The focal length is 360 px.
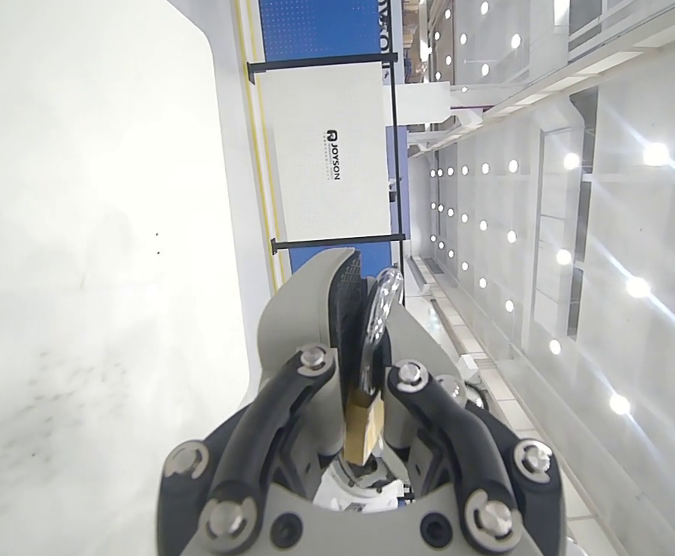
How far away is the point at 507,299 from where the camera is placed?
8.017m

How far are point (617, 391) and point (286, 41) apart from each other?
6.625 metres

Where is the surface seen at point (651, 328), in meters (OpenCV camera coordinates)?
(4.481, 0.719, 4.556)

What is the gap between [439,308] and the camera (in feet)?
31.733

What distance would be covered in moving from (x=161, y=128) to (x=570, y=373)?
7640mm

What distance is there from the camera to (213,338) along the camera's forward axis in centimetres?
52.6

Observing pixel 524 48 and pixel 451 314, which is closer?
pixel 524 48

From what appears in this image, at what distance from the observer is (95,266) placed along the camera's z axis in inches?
12.38

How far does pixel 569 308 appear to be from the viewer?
20.691 feet

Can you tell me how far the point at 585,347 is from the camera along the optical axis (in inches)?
229.00

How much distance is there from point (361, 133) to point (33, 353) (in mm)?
3092

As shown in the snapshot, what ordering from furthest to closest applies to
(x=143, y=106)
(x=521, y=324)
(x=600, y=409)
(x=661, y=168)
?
1. (x=521, y=324)
2. (x=600, y=409)
3. (x=661, y=168)
4. (x=143, y=106)

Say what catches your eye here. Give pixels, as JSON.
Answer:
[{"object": "brass padlock", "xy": [362, 430]}, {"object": "silver shackle", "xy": [380, 308]}]

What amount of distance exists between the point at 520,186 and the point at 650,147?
2818 millimetres

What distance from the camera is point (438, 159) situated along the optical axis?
9.087 meters

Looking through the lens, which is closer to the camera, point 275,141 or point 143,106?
point 143,106

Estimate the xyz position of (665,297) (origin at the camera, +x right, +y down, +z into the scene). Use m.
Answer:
(4.470, 0.266, 4.322)

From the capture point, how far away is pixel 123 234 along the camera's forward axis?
1.156 ft
